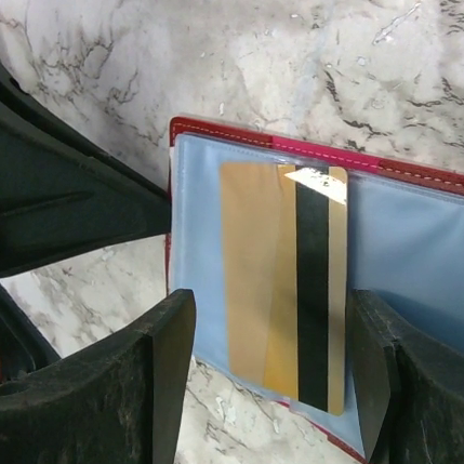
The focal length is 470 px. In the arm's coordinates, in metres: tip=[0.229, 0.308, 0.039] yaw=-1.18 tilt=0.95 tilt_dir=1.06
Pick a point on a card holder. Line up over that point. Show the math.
Card holder: at (437, 242)
Where the gripper would land: (299, 289)
Error right in the picture: about 0.046 m
Error up in the picture: about 0.021 m
Picture right, in the arm's axes = (cos(yaw), sin(yaw)) = (cos(-1.18), sin(-1.18)) = (0.381, -0.925)
Picture up, in the arm's axes = (-sin(yaw), cos(yaw)) = (0.925, 0.381)
Move = error right * picture right + error up * picture up = 0.046 * (0.381, -0.925) + 0.021 * (0.925, 0.381) = (0.037, -0.035) m
New position = tip + move = (0.229, 0.308) + (0.037, -0.035) = (0.266, 0.273) m
Distance to move = sqrt(0.037^2 + (-0.035)^2) = 0.051 m
Lined up before moving (within 0.02 m)? 0.051 >= 0.02, so no
